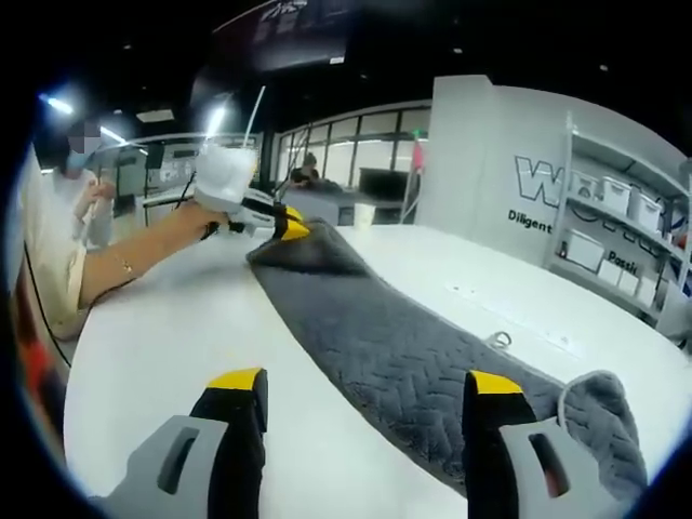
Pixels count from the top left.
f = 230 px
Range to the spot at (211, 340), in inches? The depth is 7 in.
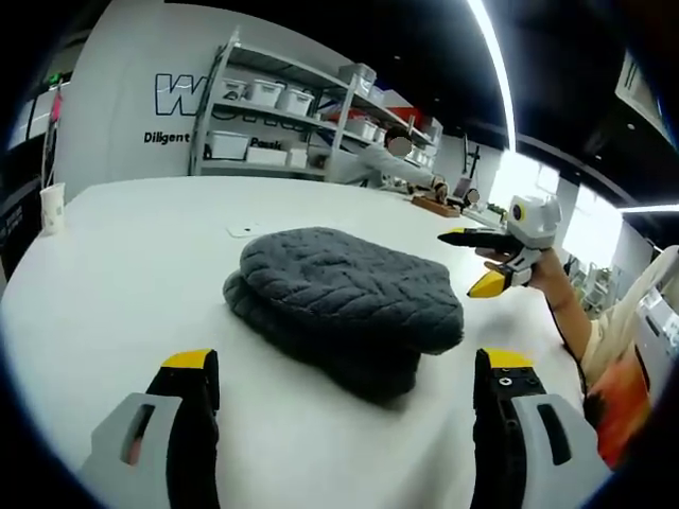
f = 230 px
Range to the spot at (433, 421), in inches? The depth is 5 in.
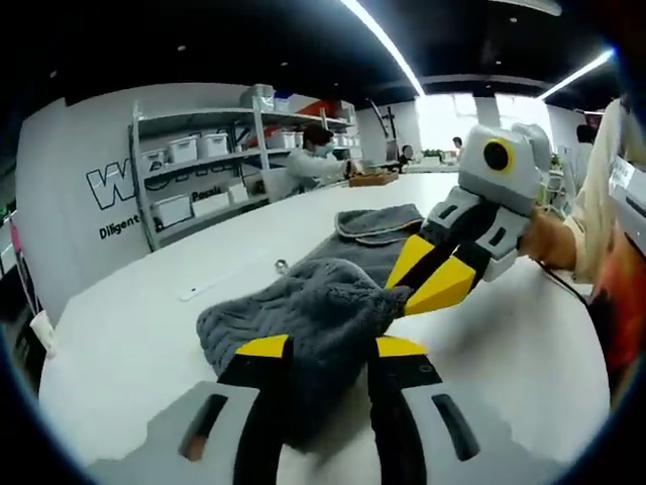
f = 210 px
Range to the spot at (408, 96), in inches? The depth is 181 in.
